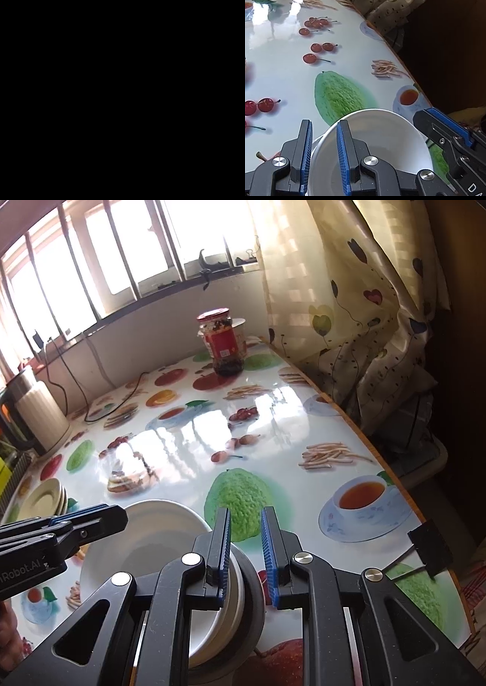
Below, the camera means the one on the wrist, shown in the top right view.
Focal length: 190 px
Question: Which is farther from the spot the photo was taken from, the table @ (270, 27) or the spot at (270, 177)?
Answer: The table @ (270, 27)

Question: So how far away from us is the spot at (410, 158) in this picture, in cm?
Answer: 16.3 cm

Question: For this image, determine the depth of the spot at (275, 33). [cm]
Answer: 24.6 cm

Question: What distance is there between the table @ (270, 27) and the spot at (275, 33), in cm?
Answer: 1.5 cm

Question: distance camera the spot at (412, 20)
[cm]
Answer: 94.9 cm

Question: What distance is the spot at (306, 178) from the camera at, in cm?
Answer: 7.7 cm

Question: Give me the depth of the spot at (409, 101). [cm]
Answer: 31.0 cm

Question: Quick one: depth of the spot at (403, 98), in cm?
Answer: 30.7 cm

